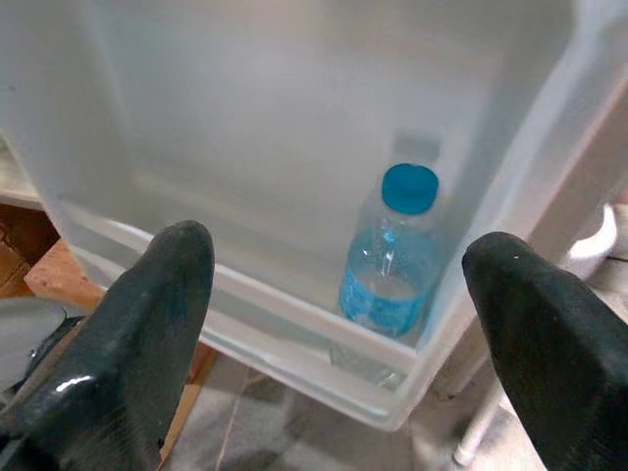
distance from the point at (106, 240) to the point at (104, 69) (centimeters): 14.3
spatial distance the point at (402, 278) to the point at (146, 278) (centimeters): 17.5
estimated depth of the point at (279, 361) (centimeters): 30.4
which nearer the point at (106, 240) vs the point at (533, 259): point at (533, 259)
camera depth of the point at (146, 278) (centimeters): 7.2
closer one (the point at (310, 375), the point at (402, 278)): point at (402, 278)
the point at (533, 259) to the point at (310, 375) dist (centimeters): 24.4
